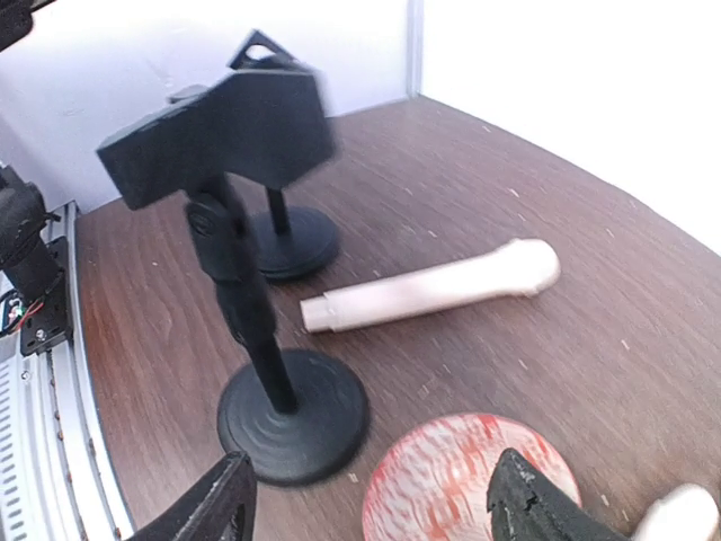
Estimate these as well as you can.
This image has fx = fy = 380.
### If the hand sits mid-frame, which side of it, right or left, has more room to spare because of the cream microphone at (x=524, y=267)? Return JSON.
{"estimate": "left"}

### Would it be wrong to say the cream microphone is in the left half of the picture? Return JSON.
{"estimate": "yes"}

